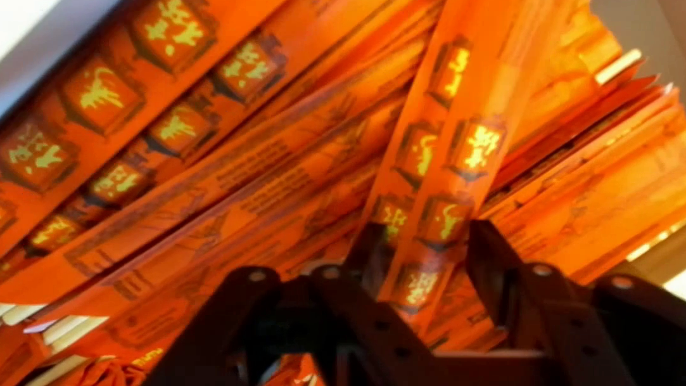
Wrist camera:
Roughly how much farther back than the point at (597, 300) is the point at (457, 175)? -> 2.7 centimeters.
What is the Euclidean distance between the point at (276, 37) and the point at (282, 18)? -> 0.5 centimeters.
Is the point at (284, 260) nearer the camera than the point at (276, 37), or is it the reverse? -> The point at (276, 37).
